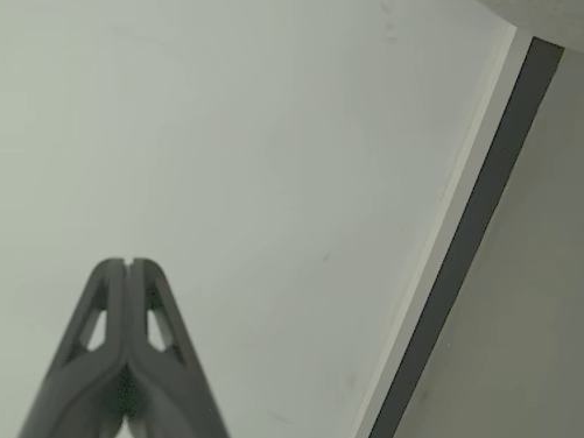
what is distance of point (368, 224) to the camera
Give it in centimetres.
I'd say 76.4 cm.
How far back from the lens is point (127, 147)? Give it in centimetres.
The depth is 62.5 cm.
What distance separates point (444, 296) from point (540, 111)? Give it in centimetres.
It comes to 25.8 cm.
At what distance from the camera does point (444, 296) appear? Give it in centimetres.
Its depth is about 84.2 cm.
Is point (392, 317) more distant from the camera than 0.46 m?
yes
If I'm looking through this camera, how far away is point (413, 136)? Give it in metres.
The camera is 0.726 m from point (413, 136).
